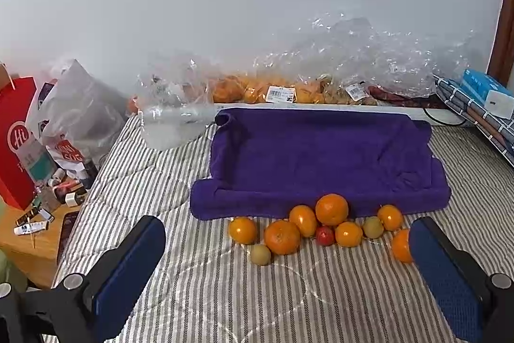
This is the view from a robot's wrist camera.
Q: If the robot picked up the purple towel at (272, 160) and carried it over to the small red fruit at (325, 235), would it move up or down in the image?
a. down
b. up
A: a
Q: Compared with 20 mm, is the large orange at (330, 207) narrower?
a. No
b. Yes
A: a
